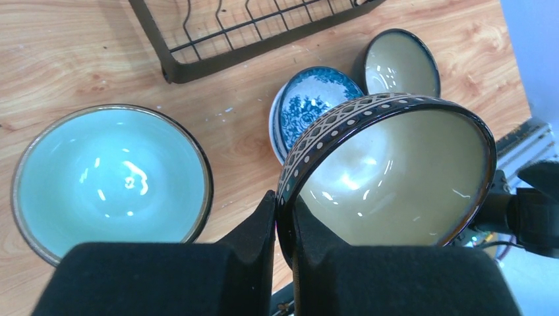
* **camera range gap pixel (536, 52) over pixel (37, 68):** 32 cm.
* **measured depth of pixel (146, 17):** 22 cm.
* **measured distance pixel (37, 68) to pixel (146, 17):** 11 cm.
